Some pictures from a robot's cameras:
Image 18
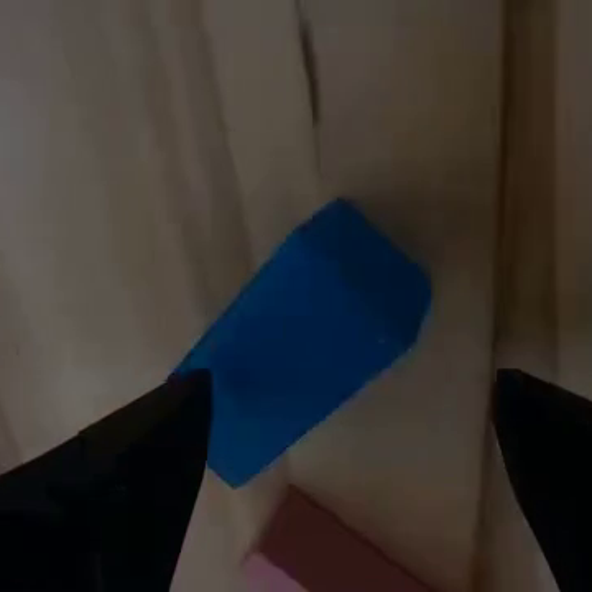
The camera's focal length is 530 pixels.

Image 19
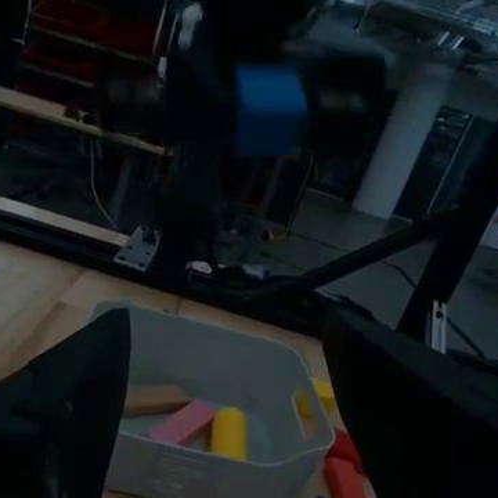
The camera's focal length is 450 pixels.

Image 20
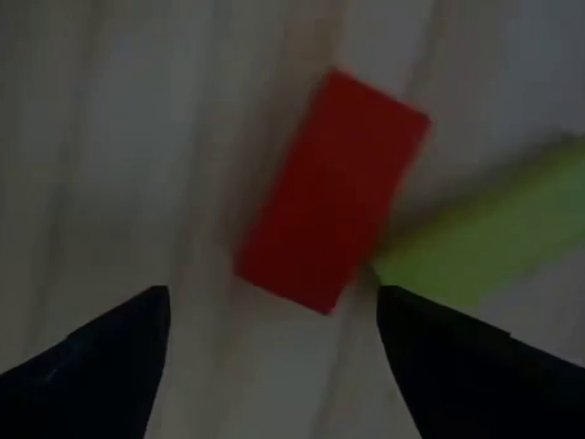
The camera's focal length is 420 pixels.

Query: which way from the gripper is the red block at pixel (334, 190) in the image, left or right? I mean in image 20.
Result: right
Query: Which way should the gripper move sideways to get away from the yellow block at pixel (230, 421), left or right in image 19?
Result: left
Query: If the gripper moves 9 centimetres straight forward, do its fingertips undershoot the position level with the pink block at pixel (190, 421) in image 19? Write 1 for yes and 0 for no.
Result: 1
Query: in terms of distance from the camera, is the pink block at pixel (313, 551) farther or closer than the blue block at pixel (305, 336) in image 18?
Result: farther
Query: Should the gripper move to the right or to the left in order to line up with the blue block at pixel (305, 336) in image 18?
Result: left
